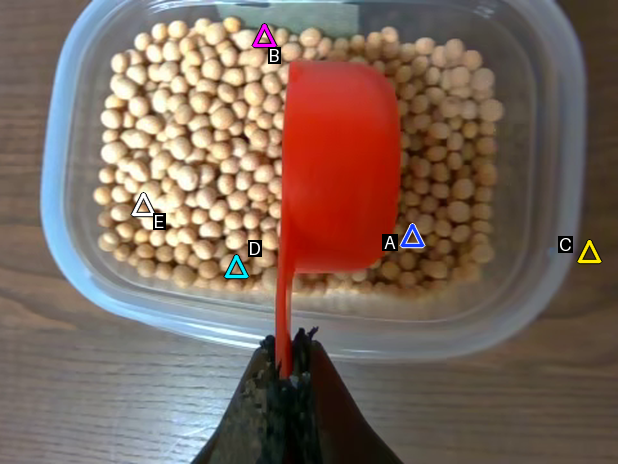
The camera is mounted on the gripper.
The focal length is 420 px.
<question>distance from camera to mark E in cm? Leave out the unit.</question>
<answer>14.5</answer>
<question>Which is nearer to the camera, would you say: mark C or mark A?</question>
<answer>mark A</answer>
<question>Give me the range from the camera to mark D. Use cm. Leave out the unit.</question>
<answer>14.3</answer>
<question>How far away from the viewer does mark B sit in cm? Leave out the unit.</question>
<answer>14.3</answer>
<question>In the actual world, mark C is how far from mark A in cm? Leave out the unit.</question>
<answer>8.3</answer>
